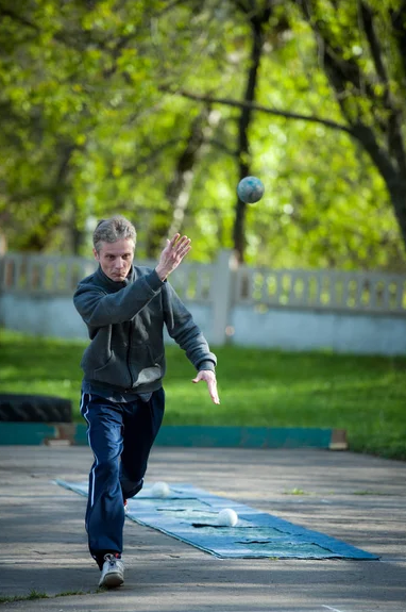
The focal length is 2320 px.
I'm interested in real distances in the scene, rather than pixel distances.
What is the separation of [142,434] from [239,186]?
8.79 metres

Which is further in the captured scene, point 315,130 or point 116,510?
point 315,130

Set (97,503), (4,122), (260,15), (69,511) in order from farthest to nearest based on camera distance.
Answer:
(4,122), (260,15), (69,511), (97,503)

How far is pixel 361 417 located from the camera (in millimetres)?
26660

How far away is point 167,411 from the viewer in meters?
26.9

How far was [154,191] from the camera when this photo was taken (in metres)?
71.5

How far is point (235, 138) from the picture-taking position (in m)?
66.2

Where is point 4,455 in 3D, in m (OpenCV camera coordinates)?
(-1.79, 1.34, 20.91)

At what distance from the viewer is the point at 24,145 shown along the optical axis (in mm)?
55270

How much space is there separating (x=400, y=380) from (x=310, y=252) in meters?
41.3

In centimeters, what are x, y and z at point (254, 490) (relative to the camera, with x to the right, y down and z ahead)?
(39, 140, 1766)

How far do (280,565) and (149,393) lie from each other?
1.13 metres

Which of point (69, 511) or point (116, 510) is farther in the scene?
point (69, 511)

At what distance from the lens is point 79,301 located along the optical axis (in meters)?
12.1

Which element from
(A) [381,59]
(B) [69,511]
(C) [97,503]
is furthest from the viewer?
(A) [381,59]

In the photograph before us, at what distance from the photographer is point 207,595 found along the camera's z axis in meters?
10.7

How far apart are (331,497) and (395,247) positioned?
5279 cm

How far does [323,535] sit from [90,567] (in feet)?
7.37

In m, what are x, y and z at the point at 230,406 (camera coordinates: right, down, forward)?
(0.33, 1.22, 28.31)

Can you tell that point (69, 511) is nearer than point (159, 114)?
Yes

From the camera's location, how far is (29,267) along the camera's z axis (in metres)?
48.8

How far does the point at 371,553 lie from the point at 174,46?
27257 mm

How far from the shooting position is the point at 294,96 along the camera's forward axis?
58.0 meters
